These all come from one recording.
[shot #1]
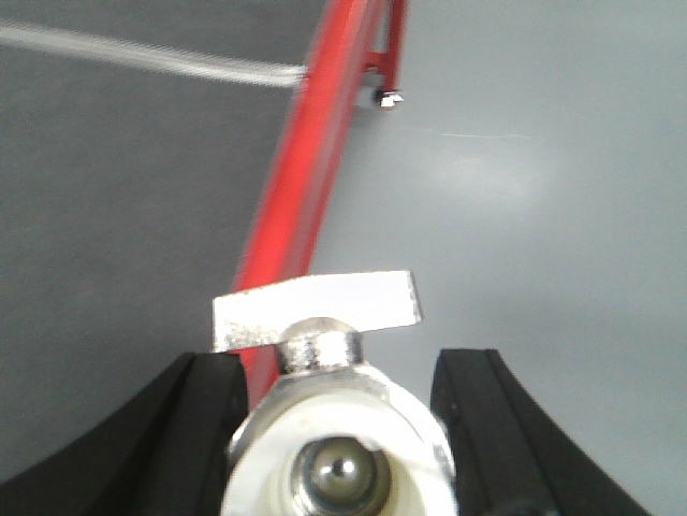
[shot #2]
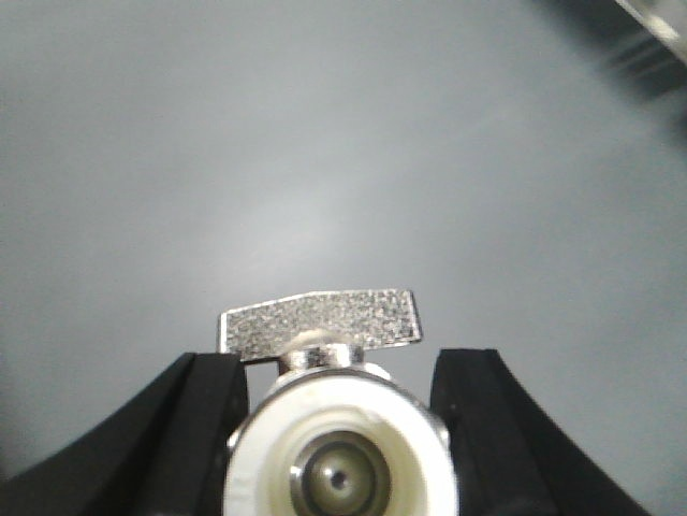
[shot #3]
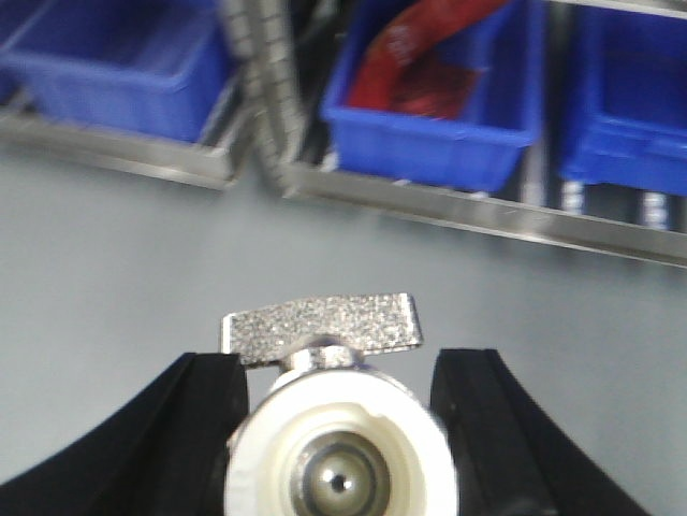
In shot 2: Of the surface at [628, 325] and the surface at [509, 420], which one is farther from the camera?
The surface at [628, 325]
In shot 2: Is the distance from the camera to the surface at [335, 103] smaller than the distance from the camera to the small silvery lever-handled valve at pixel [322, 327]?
No
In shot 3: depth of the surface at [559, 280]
~1.090 meters
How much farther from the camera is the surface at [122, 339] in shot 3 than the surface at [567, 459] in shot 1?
1.180 meters
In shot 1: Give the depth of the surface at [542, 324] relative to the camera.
~1.282 meters
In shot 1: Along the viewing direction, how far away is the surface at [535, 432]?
~0.087 meters
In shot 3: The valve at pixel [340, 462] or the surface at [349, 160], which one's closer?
The valve at pixel [340, 462]
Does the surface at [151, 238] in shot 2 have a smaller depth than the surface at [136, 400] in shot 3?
No
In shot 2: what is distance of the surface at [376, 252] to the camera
~1.229 meters
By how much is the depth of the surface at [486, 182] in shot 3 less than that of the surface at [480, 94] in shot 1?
0.506 meters
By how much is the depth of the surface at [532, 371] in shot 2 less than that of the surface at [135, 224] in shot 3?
0.313 meters
